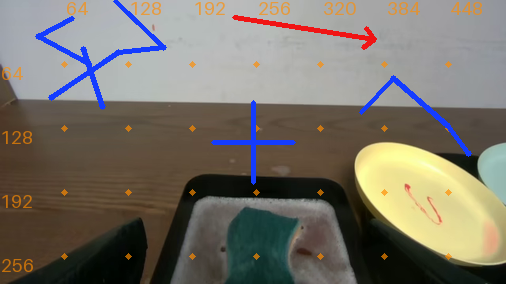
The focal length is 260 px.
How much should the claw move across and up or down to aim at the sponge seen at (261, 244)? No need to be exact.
right by 6 mm; down by 124 mm

